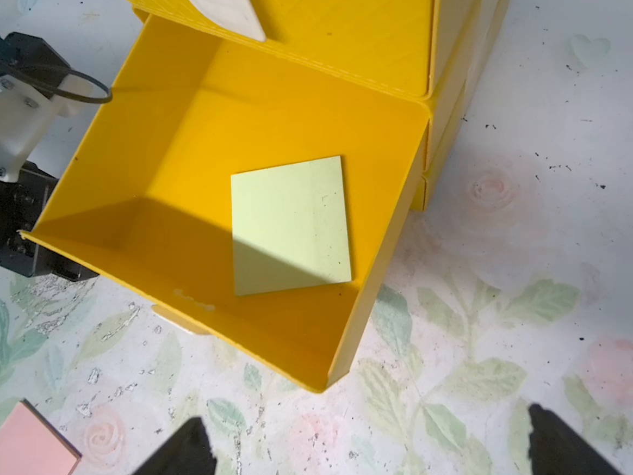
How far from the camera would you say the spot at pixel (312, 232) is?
~23.5 cm

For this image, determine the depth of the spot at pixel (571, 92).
~29.7 cm

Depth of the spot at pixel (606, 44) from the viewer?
~29.9 cm

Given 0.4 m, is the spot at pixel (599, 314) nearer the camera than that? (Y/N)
Y

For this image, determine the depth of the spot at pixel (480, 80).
~32.1 cm

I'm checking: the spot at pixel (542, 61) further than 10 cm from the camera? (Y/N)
Y

